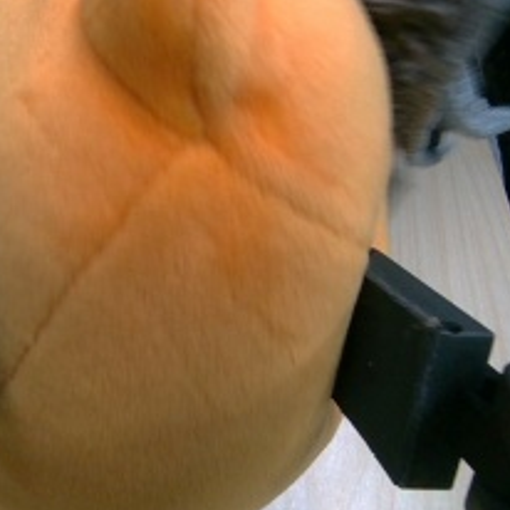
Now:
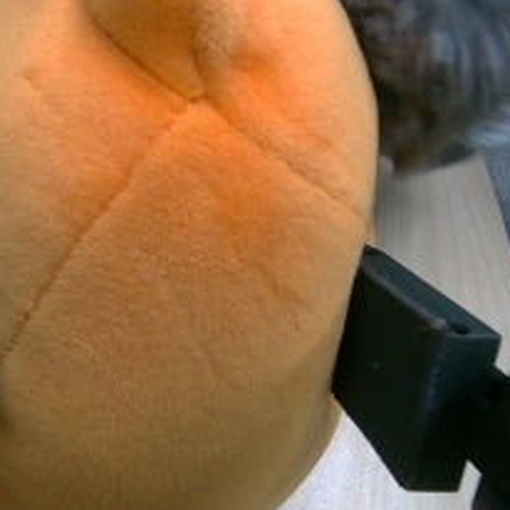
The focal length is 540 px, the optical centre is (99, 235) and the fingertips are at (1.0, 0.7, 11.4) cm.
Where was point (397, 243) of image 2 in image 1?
[404, 226]
